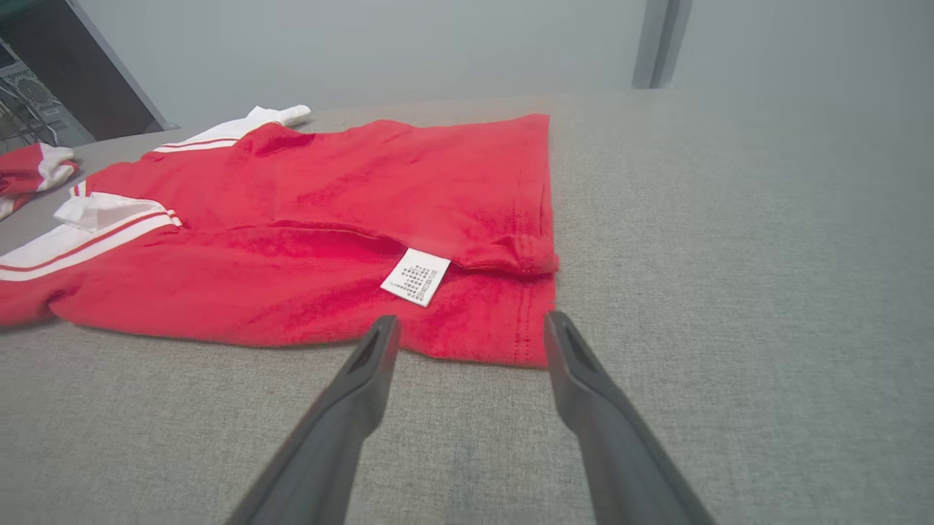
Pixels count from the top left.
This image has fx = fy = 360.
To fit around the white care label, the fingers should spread 2.6 centimeters.
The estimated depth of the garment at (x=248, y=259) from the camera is 22.5 centimeters.
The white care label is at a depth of 18.9 centimeters.
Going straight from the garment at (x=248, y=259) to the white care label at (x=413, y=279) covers 11.5 centimeters.
